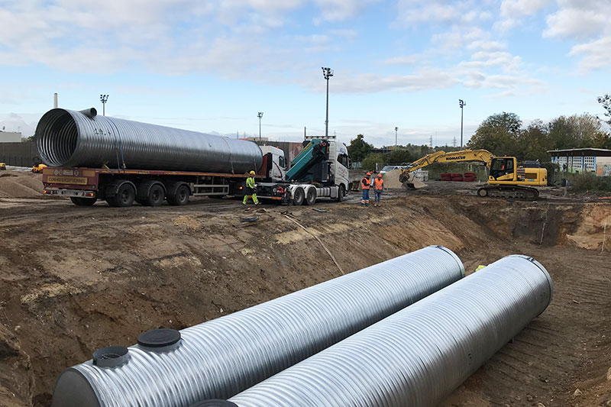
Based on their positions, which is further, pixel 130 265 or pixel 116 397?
pixel 130 265

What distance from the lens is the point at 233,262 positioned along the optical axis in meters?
12.2

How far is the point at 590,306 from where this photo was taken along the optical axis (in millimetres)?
13203

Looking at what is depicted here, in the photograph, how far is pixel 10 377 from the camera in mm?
6312

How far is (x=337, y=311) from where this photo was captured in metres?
7.20

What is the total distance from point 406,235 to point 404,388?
48.2 ft

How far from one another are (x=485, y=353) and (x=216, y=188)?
55.6ft

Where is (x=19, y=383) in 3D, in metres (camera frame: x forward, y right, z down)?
(6.36, -3.87, 2.44)

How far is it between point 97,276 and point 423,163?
26.5m

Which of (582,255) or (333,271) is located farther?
(582,255)

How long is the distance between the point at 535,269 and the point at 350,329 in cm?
511

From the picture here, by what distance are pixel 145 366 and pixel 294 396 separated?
159 centimetres

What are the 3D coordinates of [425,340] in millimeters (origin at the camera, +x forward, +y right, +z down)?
(6238, 1587, 1826)

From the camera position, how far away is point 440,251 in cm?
1078

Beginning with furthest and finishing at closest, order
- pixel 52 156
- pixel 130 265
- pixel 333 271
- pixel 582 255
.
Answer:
pixel 582 255, pixel 52 156, pixel 333 271, pixel 130 265

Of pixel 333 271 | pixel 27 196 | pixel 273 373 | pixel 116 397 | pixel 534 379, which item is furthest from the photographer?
pixel 27 196

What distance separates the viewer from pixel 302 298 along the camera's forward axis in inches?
285

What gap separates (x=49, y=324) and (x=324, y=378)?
5266 mm

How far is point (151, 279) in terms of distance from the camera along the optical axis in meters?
10.0

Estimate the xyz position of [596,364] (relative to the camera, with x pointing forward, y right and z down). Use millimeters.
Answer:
(9000, 5567, 3087)

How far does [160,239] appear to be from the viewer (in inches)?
471

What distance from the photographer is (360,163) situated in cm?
7425

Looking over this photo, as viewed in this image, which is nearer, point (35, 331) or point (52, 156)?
point (35, 331)
